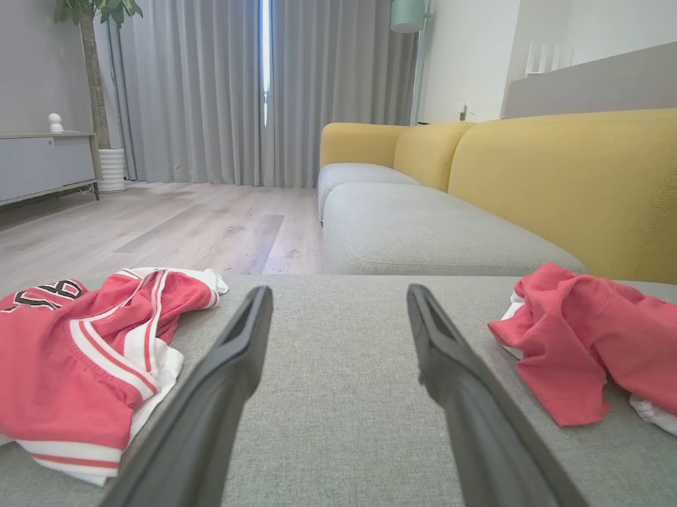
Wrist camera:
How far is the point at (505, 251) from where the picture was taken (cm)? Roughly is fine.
approximately 75 cm

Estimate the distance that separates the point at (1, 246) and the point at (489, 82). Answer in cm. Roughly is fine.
approximately 270 cm

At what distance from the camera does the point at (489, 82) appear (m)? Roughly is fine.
approximately 1.99 m

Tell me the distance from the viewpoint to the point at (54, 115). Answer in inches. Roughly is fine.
approximately 96 in

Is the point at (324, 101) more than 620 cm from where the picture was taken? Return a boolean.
false

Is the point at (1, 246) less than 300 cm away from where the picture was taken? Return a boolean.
true

